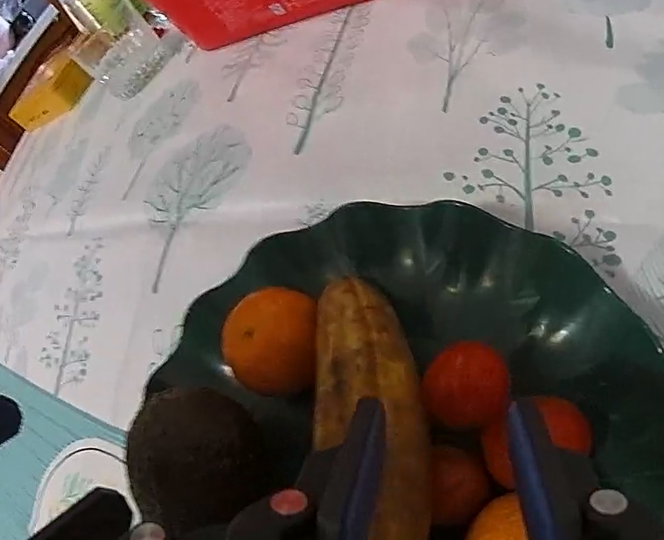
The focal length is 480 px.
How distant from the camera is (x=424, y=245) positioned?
0.620 ft

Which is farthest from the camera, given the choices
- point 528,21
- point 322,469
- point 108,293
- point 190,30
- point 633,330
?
point 190,30

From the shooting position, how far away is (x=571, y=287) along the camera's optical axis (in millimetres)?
151

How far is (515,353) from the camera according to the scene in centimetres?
16.3

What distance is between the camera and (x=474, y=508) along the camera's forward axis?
13.6 cm

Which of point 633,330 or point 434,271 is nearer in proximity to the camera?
point 633,330

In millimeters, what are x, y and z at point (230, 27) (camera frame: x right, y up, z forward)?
(-97, 205, 369)

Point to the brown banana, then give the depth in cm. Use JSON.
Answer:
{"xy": [404, 465], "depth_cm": 12.6}

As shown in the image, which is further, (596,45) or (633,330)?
(596,45)

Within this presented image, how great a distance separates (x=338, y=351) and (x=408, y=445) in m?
0.041

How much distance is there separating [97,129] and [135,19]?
0.123m

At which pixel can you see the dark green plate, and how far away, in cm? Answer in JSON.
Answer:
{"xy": [601, 296], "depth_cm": 14.5}

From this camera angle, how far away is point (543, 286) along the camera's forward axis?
6.21 inches

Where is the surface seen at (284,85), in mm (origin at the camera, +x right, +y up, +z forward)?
(-39, 130, 324)

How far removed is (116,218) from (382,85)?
0.231 m

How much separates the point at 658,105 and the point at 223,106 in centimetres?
29.7

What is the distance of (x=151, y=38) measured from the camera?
17.25 inches

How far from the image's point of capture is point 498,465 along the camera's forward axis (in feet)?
0.443

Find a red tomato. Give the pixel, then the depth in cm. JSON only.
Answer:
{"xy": [466, 384], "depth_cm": 14.6}

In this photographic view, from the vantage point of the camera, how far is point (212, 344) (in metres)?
0.225
